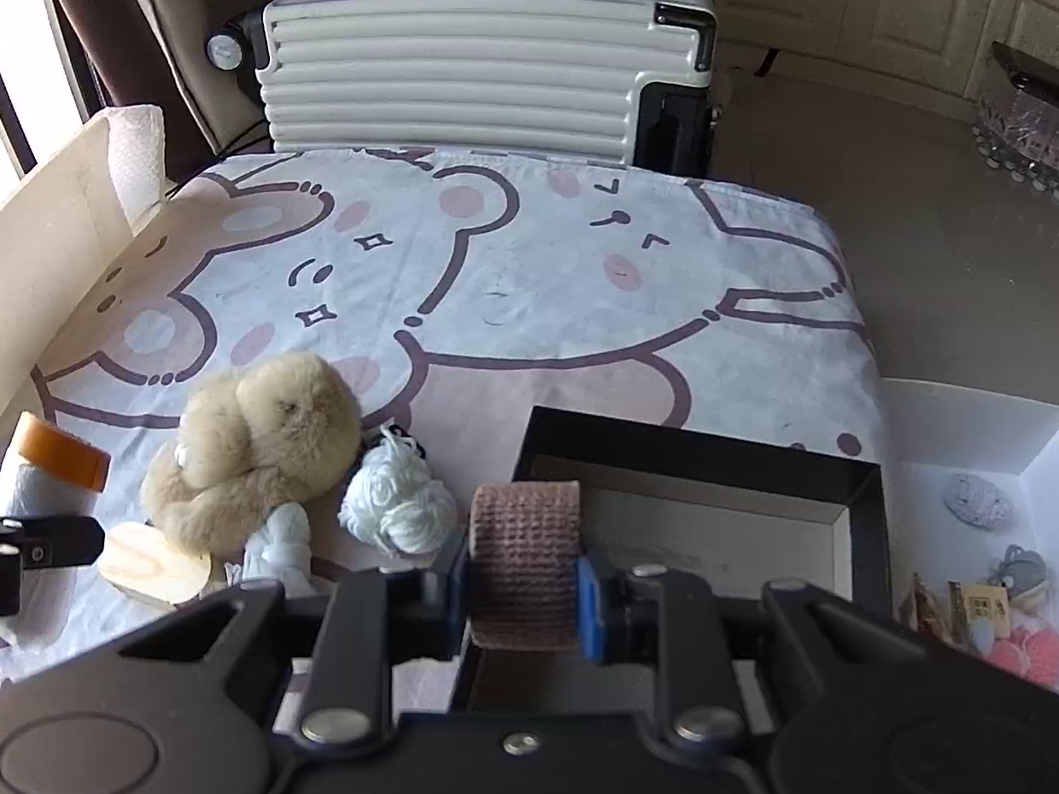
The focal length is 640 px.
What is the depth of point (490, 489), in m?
0.13
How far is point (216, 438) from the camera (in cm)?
32.8
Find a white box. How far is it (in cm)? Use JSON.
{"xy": [1019, 443], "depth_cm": 53.1}
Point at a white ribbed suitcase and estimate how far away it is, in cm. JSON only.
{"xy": [535, 54], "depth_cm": 55.0}
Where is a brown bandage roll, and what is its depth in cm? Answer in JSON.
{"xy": [525, 528], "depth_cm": 12.8}
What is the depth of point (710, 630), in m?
0.07
